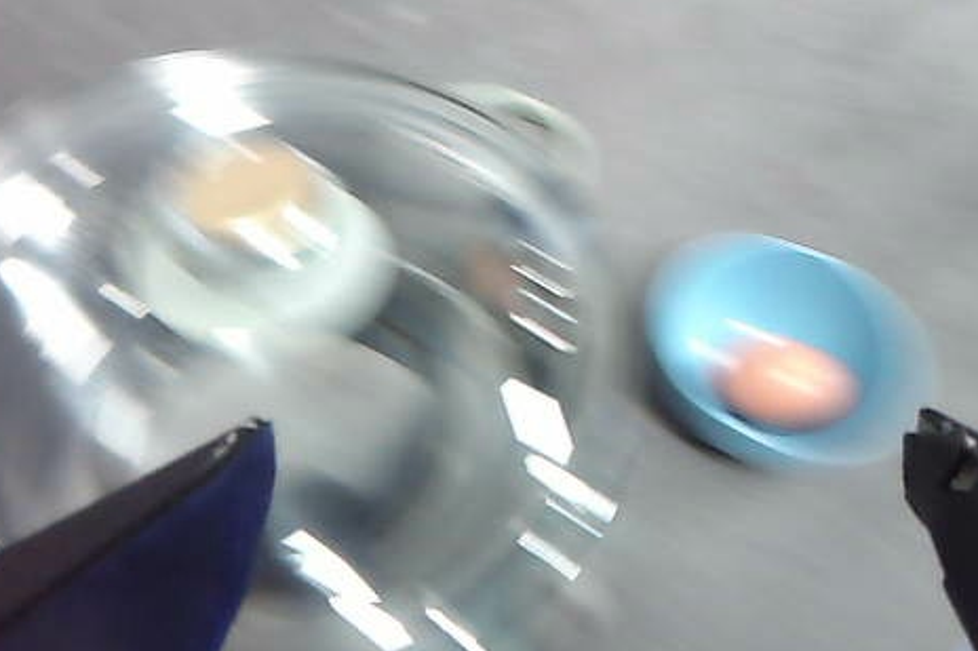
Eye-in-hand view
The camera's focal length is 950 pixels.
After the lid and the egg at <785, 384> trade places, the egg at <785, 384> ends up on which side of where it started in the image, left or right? left
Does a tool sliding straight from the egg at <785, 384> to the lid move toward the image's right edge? no
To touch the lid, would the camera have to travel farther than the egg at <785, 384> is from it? no
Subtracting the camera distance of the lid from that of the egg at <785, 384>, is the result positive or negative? positive
